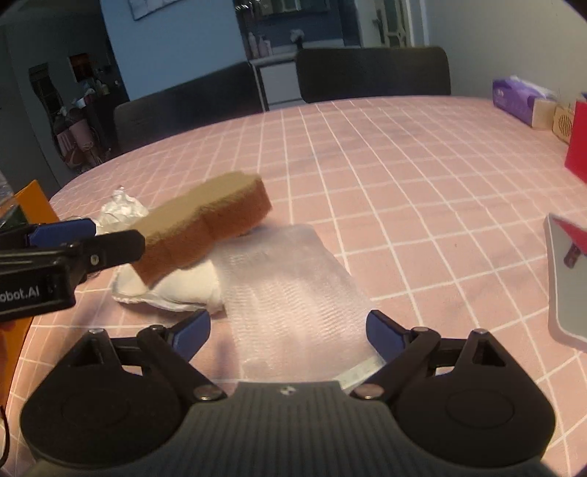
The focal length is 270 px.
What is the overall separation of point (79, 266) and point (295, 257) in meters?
0.149

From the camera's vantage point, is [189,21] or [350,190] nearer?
[350,190]

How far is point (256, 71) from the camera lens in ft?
5.298

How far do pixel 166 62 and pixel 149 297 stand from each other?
1.966 m

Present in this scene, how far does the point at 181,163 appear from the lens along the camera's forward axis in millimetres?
428

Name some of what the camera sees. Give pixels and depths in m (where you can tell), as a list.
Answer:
- white cloth (183, 289): 0.179 m
- orange box (39, 203)
- clear plastic bag (290, 279)
- phone (567, 283)

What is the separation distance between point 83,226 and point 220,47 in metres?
1.830

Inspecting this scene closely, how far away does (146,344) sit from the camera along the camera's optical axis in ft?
0.242

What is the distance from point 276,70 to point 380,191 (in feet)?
5.850

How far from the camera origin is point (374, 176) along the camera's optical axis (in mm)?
291

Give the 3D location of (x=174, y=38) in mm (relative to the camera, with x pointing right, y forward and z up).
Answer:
(-787, 1318, 1393)

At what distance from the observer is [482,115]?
0.418 m

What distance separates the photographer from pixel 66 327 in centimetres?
19.9

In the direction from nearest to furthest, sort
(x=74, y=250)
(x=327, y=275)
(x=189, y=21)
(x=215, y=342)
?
1. (x=74, y=250)
2. (x=215, y=342)
3. (x=327, y=275)
4. (x=189, y=21)

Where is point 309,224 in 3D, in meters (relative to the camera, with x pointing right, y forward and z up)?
(0.015, 0.247, 0.020)

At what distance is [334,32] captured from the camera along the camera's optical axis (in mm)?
1824

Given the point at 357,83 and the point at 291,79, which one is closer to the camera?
the point at 357,83

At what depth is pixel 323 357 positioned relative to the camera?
0.491 ft
